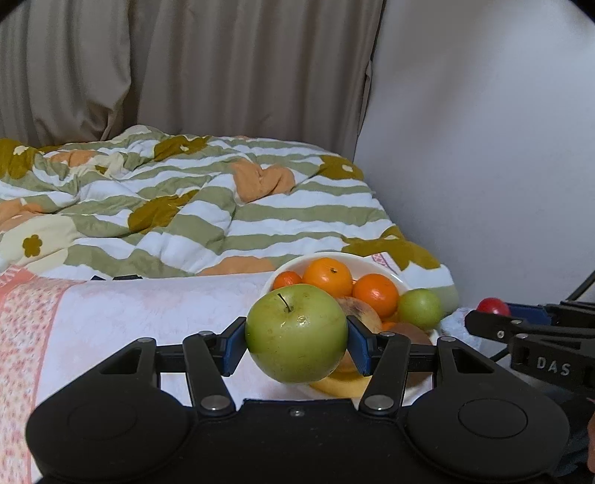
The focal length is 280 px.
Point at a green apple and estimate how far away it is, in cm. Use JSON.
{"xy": [296, 326], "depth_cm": 12.2}
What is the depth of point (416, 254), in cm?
57.1
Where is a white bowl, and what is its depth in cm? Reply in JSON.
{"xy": [360, 266], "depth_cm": 35.4}
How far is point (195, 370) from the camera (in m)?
0.078
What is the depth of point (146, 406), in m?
0.054
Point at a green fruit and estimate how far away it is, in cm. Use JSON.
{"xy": [420, 308], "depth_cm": 26.7}
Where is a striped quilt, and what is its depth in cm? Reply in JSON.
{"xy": [147, 202], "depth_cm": 69.0}
